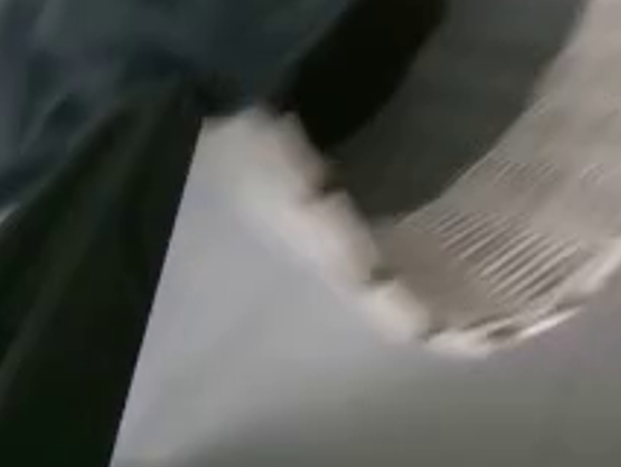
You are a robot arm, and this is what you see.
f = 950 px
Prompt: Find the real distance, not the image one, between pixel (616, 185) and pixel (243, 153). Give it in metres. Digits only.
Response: 0.179

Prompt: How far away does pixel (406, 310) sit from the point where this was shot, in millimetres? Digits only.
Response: 371

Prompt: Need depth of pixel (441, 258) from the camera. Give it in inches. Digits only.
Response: 17.8

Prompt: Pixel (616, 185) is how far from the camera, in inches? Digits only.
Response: 16.3

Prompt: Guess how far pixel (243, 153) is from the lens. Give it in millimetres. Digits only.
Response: 334

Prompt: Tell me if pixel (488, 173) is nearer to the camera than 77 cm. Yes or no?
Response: yes

